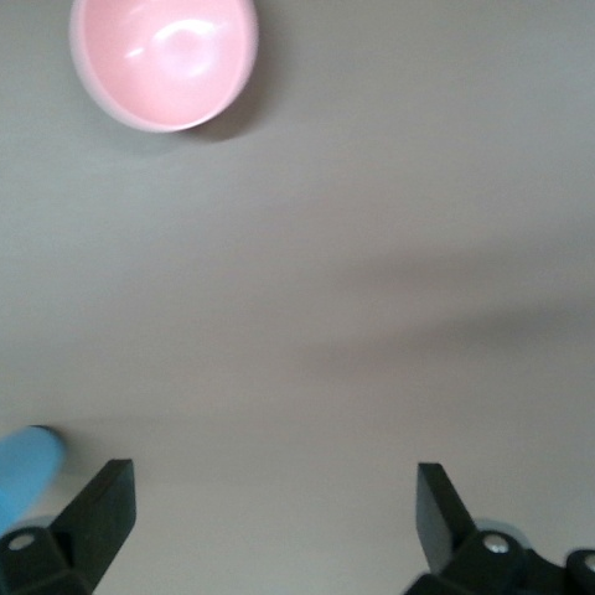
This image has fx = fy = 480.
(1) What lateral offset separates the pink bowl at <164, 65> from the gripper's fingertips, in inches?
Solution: 4.4 in to the left
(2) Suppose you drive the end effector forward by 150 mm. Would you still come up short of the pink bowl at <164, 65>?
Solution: Yes
